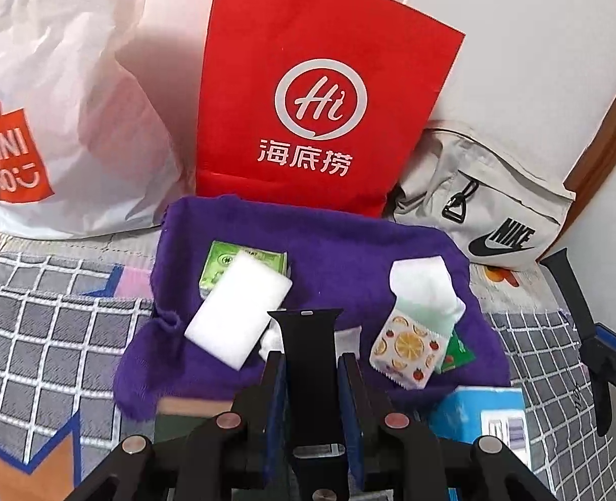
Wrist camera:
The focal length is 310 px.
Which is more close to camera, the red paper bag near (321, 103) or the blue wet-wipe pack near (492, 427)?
the blue wet-wipe pack

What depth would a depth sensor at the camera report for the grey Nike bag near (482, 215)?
36.7 cm

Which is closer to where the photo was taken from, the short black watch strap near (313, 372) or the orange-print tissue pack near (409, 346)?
the short black watch strap

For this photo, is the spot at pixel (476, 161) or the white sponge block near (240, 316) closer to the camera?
the white sponge block near (240, 316)

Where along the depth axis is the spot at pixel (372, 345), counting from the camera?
26.6 cm

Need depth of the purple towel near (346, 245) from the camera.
36.2 cm

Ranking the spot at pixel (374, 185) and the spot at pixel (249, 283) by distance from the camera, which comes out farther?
the spot at pixel (374, 185)

